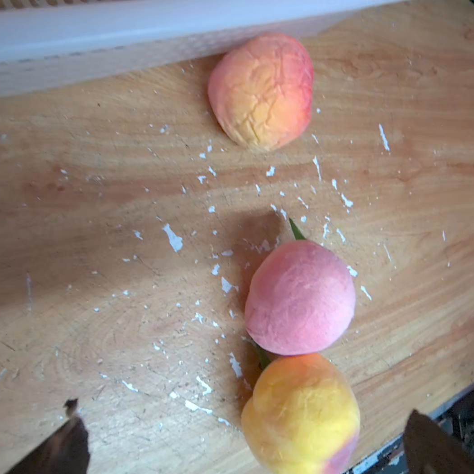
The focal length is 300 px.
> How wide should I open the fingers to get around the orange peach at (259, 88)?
Around 6.9 cm, I'd say.
